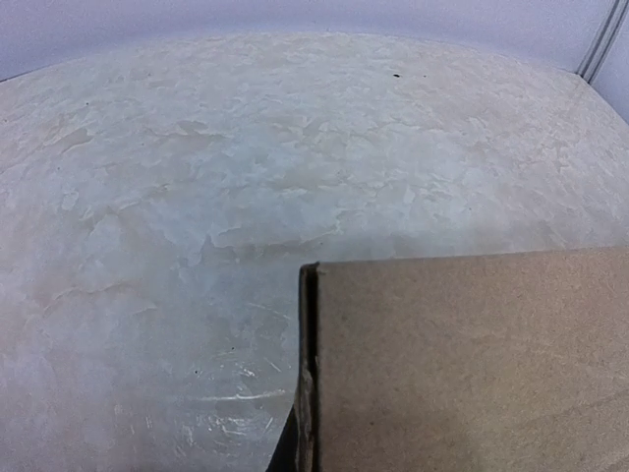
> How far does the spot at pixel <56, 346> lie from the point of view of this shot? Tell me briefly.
Maybe 149mm.
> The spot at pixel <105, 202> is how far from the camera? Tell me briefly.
That's 209mm.
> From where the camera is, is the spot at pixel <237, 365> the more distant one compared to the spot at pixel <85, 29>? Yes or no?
No.
